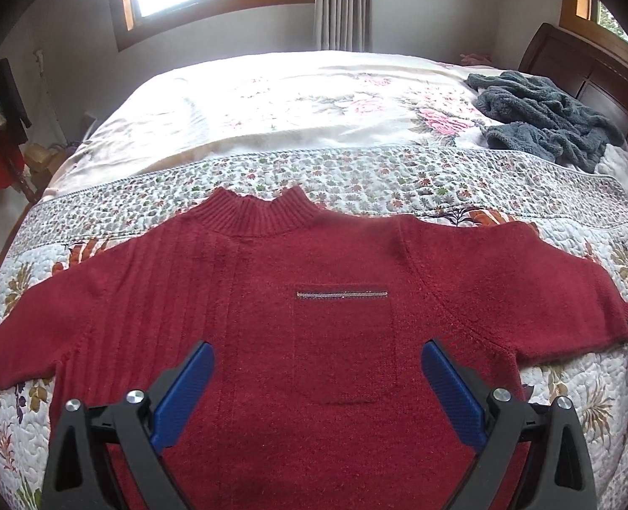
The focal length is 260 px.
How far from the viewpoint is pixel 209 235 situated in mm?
280

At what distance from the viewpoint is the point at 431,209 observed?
1.010ft

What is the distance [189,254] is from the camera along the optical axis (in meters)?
0.262

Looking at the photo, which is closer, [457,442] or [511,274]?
[457,442]

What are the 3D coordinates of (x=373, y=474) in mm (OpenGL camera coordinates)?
(44, -162, -135)

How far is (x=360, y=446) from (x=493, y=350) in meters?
0.138

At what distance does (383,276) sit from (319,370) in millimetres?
107

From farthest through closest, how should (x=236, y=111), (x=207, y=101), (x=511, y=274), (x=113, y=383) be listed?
(x=207, y=101) > (x=236, y=111) > (x=511, y=274) > (x=113, y=383)

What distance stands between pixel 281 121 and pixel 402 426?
1.777 ft

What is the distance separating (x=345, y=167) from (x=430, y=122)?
25.9 cm

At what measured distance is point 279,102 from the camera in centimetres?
56.1

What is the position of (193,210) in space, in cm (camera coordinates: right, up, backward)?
(-15.3, 5.8, -30.1)

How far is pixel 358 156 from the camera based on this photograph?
38.5 cm

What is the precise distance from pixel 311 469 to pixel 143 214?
392 millimetres

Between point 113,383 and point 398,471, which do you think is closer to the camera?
point 398,471

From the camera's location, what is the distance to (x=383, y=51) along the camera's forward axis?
1159 millimetres

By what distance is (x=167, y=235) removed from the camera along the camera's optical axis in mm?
280

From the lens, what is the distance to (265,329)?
21.0 centimetres

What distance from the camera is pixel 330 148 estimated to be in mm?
402

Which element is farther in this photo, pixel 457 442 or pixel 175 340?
pixel 175 340

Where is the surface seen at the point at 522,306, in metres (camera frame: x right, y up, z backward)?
(0.208, -0.049, -0.191)

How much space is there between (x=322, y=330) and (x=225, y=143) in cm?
38.0

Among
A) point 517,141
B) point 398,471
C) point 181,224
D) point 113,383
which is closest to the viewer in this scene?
point 398,471
